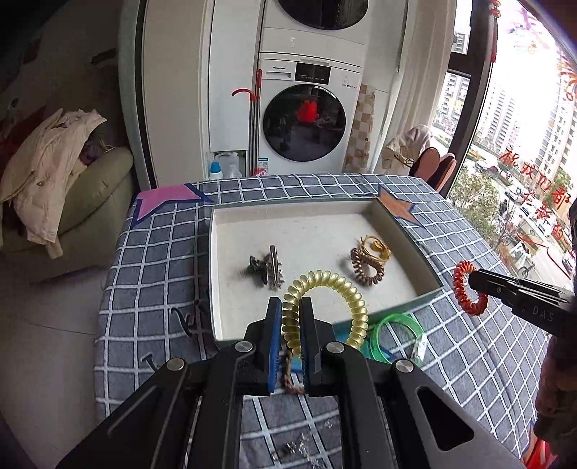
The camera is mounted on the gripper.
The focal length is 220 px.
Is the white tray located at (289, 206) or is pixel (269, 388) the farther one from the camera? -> The white tray located at (289, 206) lies farther out.
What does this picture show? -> It shows black robotic gripper parts and coiled rings around a pale tray on a grid-patterned surface, in a room with laundry machines and a big window.
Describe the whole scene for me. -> A pale tray holding a few small items sits on a dark surface with a white grid pattern, with black gripper parts in the foreground and another on the right. Behind it are white front-loading laundry machines, and clothes are draped over a seat on the left. A large window on the right looks out on tall buildings and parked cars.
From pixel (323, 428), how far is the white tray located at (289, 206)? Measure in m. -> Just about 0.312 m.
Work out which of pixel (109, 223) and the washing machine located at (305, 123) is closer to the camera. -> Pixel (109, 223) is the nearer one.
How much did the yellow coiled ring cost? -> Can't tell from the photo.
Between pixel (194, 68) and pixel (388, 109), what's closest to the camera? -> Pixel (194, 68), I think.
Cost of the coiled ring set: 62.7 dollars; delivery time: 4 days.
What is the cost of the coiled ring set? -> 62.7 dollars
